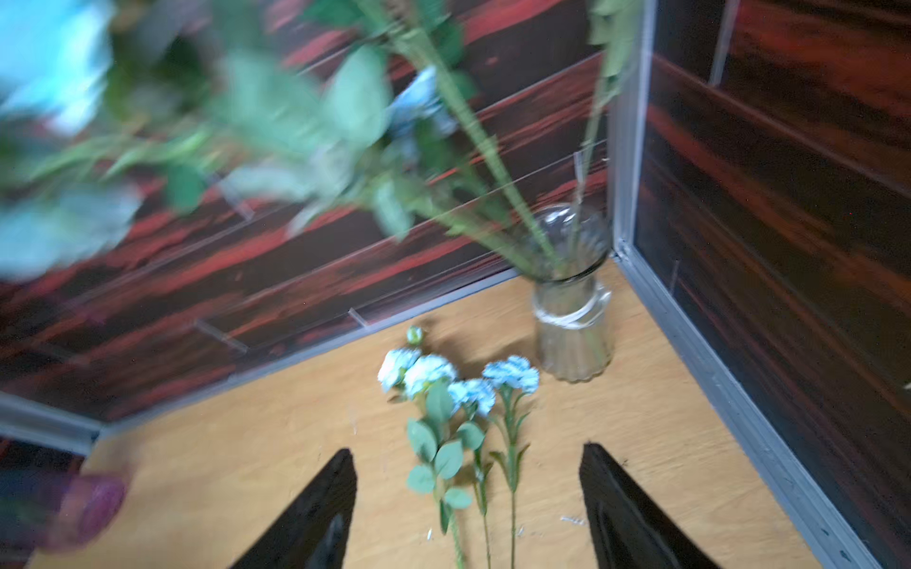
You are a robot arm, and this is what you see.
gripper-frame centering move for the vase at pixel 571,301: 11.1 cm right, then 7.5 cm down.
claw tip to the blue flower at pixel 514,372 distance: 33.2 cm.
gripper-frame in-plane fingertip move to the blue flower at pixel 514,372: 6.7 cm right, then 19.5 cm down.
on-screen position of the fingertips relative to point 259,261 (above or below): Below.
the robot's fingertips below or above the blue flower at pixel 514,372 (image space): Below.
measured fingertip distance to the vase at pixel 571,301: 26.0 cm.
